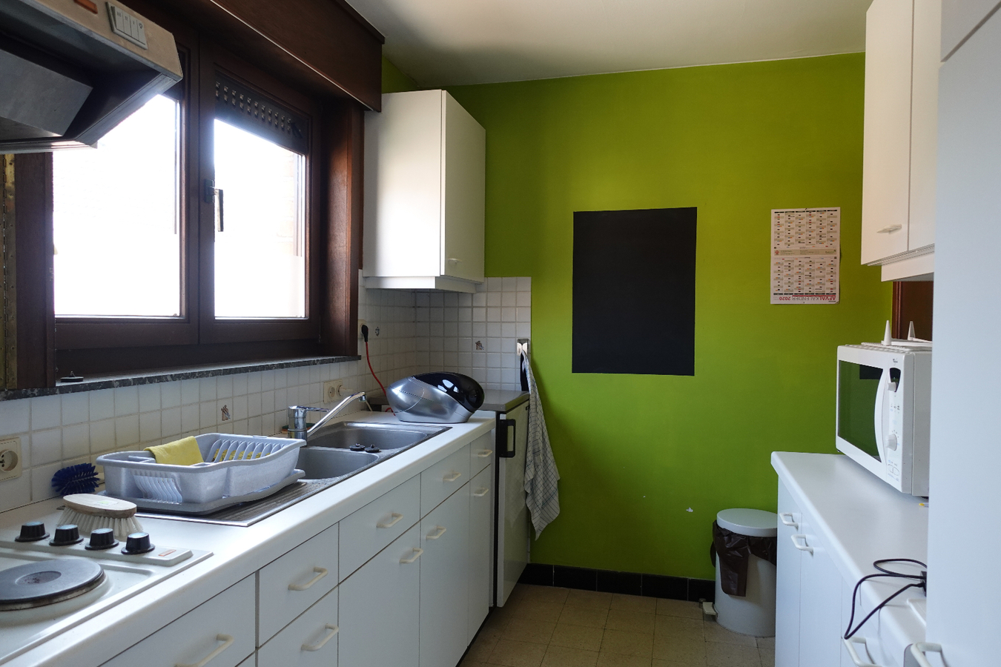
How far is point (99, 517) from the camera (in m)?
1.15
